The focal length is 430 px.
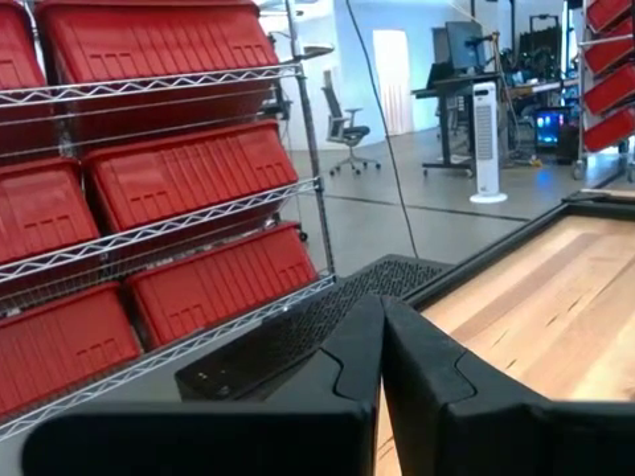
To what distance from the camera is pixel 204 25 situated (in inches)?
44.48

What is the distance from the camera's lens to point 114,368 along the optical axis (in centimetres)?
110.8

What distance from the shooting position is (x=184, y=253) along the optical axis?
1261mm

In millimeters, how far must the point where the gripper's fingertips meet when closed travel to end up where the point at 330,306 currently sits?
779

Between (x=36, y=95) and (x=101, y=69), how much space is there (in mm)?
141

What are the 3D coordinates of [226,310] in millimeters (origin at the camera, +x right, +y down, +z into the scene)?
(-261, 210, 1265)

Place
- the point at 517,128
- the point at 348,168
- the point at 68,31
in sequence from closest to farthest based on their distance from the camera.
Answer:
the point at 68,31 → the point at 517,128 → the point at 348,168

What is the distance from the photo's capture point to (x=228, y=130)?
1238 millimetres

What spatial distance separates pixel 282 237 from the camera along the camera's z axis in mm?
1423

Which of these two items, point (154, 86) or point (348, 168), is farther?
point (348, 168)

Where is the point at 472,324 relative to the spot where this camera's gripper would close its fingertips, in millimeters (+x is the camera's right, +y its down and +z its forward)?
(146, 71, 330)

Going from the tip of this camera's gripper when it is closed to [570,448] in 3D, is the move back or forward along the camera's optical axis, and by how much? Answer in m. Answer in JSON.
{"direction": "back", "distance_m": 0.074}

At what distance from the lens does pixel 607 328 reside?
15.31 inches

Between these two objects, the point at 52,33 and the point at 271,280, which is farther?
the point at 271,280

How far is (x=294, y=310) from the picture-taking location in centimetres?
89.3

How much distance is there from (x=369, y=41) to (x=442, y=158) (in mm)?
1548

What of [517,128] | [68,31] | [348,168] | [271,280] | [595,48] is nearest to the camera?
[68,31]

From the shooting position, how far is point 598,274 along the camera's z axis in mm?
496

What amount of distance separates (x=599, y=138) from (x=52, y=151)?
379.6cm

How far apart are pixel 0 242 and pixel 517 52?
15.617ft

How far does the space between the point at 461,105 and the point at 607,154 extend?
1484 mm

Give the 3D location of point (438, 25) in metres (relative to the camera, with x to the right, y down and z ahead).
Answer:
(1.302, -2.280, 4.528)

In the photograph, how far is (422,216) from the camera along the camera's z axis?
11.716ft

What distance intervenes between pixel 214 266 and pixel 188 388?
61.8 centimetres

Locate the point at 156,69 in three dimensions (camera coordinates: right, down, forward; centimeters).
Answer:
(-37.6, -39.6, 103.2)

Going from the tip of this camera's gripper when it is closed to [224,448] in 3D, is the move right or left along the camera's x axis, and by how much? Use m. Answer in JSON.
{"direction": "left", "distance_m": 0.025}

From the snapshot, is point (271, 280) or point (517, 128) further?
point (517, 128)
